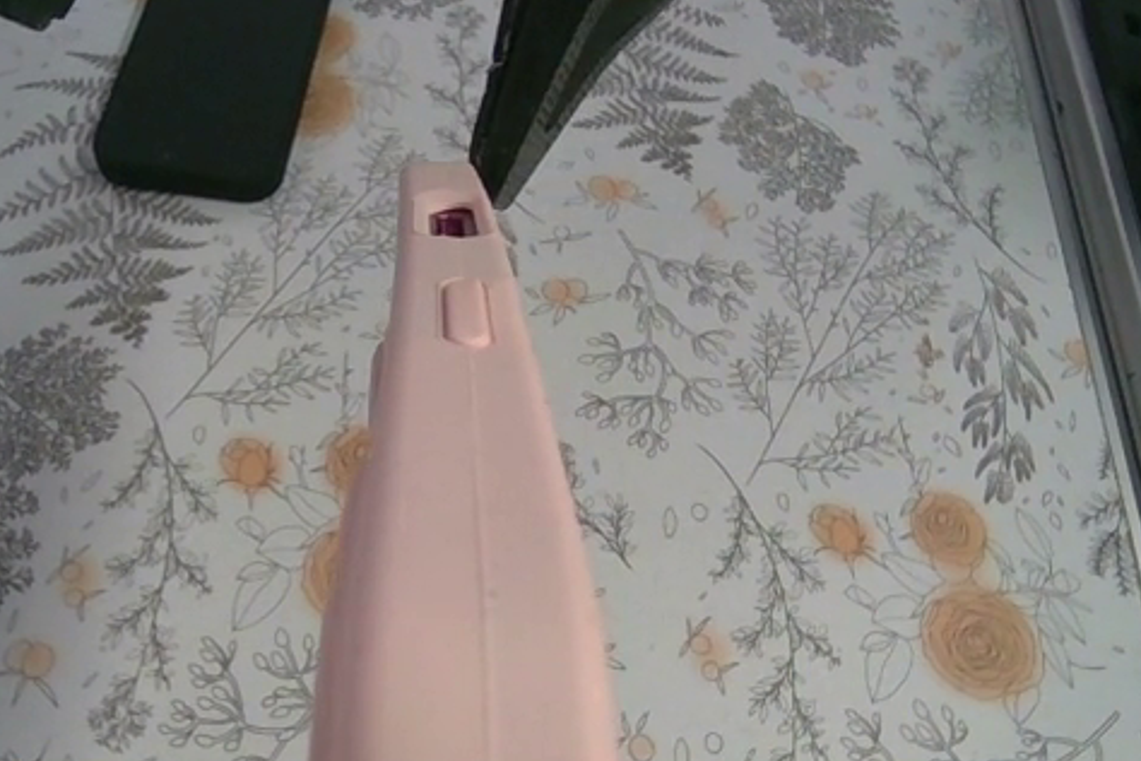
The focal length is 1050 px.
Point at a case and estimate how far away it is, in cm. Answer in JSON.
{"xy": [456, 617], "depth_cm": 6.1}
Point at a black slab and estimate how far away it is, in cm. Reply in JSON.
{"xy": [217, 56], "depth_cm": 43.3}
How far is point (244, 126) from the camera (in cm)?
41.6
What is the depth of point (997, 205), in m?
0.43
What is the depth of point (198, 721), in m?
0.32
